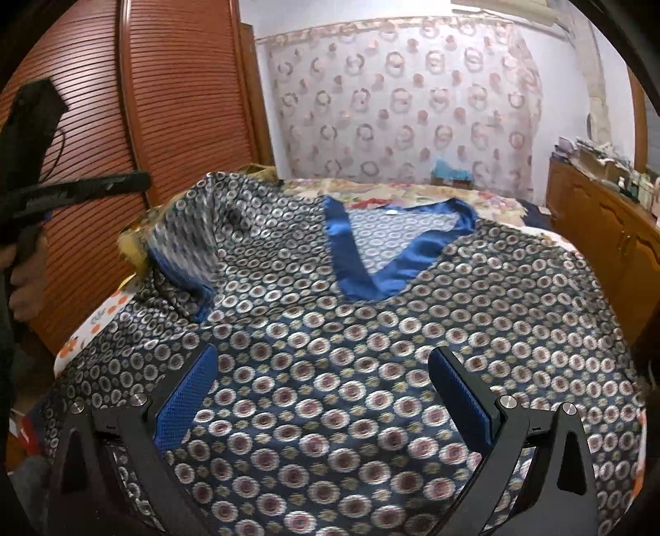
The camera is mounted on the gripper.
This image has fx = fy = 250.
Pick the nearer of the point at column 331, row 479 and the point at column 427, row 142. Reply in plain English. -> The point at column 331, row 479 is closer.
I need to know which is nearer the camera, the point at column 195, row 235 or the point at column 477, row 177. Reply in plain English. -> Should be the point at column 195, row 235.
camera to the point at column 416, row 450 distance pls
Reply in plain English. -> Roughly 11.0 cm from the viewpoint.
How far is it from the point at column 427, row 142 over to the point at column 477, row 177? Reply in plain English. -> About 49.6 cm apart.
Please tell me the depth of the point at column 326, row 439 as seen from the camera. Reply in plain English. -> That's 12.4 cm.
